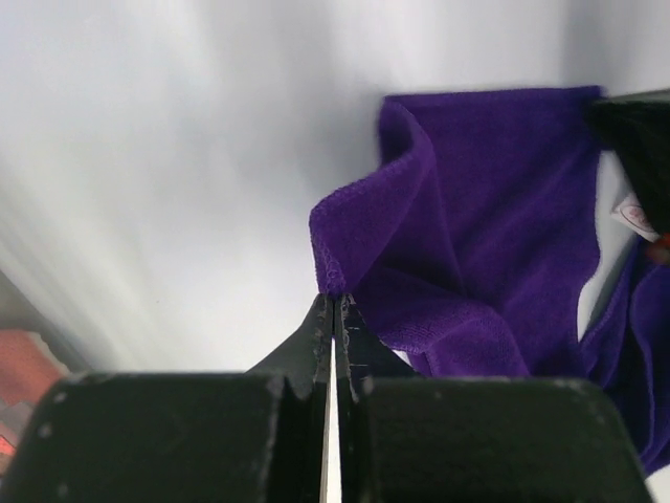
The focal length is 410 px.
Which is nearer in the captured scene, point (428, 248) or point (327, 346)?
point (327, 346)

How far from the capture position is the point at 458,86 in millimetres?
218

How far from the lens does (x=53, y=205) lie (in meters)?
0.220

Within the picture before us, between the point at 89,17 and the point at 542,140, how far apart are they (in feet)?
0.789

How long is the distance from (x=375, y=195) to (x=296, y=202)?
0.071m

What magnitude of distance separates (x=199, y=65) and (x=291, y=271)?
0.395 feet

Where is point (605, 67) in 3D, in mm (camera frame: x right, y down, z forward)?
(147, -103, 222)

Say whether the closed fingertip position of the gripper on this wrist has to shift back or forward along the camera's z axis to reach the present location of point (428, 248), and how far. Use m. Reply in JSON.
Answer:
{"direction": "forward", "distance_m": 0.078}

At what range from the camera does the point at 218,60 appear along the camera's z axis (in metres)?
0.204

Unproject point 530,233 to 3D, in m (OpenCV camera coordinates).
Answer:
(0.115, -0.013, 0.245)

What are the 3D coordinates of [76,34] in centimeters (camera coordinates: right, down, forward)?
(-12.5, -10.6, 19.4)

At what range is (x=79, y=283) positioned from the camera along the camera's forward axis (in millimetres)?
235

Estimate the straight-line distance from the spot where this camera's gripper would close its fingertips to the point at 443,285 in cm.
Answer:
10.9

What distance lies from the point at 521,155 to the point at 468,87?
0.160 feet

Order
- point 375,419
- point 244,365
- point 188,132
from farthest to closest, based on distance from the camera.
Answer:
1. point 244,365
2. point 188,132
3. point 375,419

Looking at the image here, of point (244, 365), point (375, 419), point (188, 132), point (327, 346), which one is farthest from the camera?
point (244, 365)

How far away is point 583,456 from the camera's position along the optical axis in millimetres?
31

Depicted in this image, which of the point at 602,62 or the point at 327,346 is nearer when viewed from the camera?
the point at 327,346

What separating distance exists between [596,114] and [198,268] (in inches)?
9.39

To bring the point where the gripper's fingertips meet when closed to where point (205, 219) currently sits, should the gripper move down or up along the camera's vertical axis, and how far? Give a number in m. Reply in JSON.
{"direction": "up", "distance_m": 0.038}

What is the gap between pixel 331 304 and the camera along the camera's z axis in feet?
0.432

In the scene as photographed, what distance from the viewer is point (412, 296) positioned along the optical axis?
8.53 inches

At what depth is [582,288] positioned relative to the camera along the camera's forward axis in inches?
10.33

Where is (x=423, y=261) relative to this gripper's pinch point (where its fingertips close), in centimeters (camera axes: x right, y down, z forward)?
(4.9, -1.4, 8.0)

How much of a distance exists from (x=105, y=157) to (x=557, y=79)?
0.810 feet

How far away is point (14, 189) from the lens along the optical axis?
21.5cm
